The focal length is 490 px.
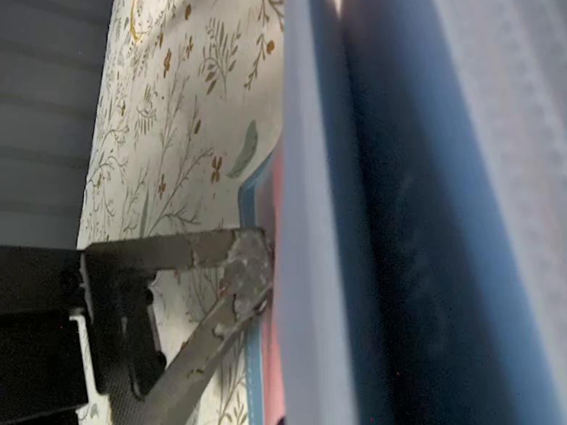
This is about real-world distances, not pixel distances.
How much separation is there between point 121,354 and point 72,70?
526mm

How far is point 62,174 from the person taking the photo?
1.961 feet

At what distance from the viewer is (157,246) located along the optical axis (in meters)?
0.154

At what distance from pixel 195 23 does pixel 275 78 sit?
11.5 cm

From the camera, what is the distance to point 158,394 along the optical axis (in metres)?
0.148

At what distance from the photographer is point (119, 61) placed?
47.3cm

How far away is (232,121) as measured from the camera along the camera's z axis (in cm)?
20.1

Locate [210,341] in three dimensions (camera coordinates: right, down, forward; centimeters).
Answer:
(-2.0, 3.2, 13.8)

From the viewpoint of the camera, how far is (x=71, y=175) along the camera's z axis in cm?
60.2

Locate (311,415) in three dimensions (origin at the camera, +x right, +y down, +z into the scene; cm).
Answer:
(0.4, 2.5, 6.9)

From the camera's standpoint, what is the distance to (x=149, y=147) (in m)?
0.321

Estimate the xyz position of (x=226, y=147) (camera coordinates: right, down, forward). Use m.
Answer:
(-0.024, -0.026, 0.206)

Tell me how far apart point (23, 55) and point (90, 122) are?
100 mm

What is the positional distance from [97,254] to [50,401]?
43 millimetres

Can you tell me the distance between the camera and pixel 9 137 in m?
0.571

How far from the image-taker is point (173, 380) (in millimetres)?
145
